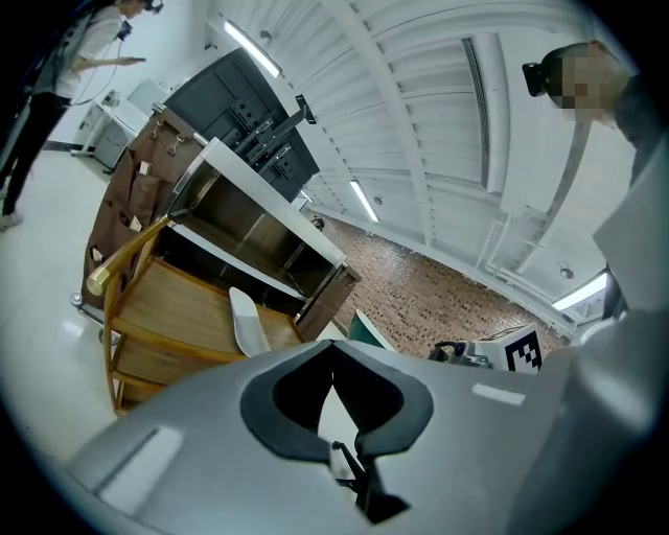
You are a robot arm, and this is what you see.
Relative to the camera, the spot at (247,302) sits at a depth of 53.7 cm.
Between the spot at (444,333) and the spot at (213,278), the object deeper in the scene is the spot at (444,333).
From the viewpoint of this photo, the spot at (424,294) is 293.4 cm away.
The spot at (218,211) has a depth from the camera of 76.5 cm.
The estimated depth of the spot at (306,318) from the camera is 92.2 cm.
The spot at (203,185) has a depth from the camera of 64.1 cm.
